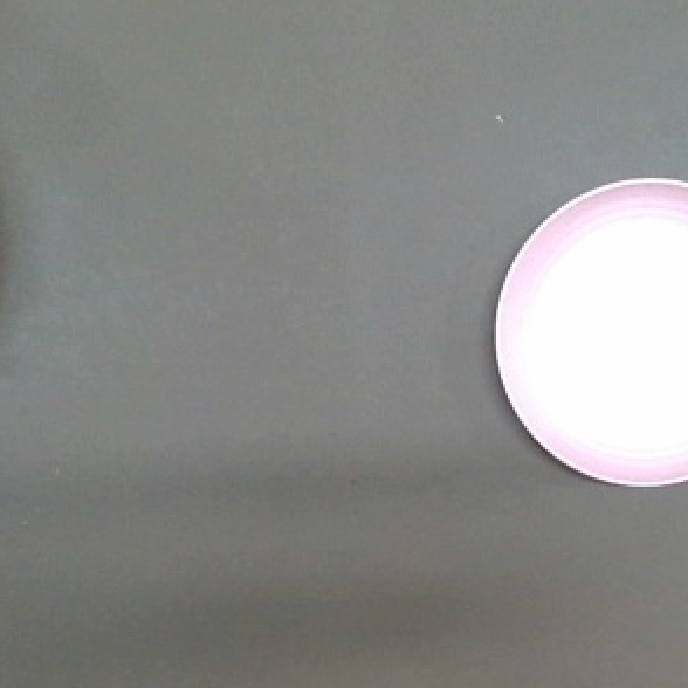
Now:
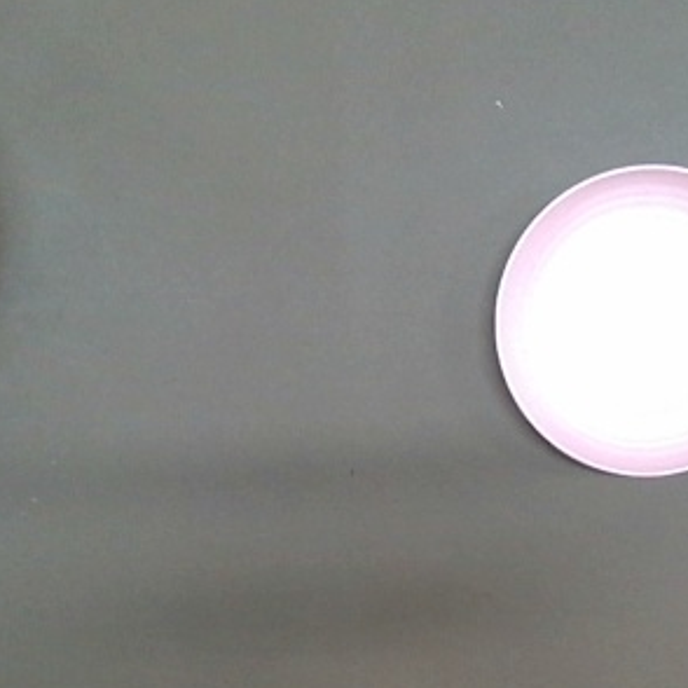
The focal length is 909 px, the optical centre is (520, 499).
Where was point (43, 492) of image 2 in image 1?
[46, 501]
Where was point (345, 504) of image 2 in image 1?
[346, 513]
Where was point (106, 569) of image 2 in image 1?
[108, 578]
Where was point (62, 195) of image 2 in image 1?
[67, 207]
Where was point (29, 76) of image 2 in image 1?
[35, 90]
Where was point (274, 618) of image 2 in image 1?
[276, 627]
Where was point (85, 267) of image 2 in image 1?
[89, 279]
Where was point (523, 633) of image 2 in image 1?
[522, 641]
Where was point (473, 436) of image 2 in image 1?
[474, 446]
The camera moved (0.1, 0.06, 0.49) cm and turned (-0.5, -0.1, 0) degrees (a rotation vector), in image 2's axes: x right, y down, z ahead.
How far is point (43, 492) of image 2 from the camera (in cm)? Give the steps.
Same point in image 1: (46, 501)
Lens distortion: small
Without the rotation = (46, 501) rotated by (0.5, 0.1, 0) degrees = (48, 493)
Parallax in x = 48 - 43 = 5 px, too small to triangulate
Depth: about 64.3 cm
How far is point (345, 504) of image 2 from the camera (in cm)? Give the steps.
Same point in image 1: (346, 513)
Lens distortion: small
Without the rotation = (346, 513) rotated by (0.5, 0.1, 0) degrees = (348, 505)
Parallax in x = 348 - 345 = 3 px, too small to triangulate
Depth: about 63.5 cm
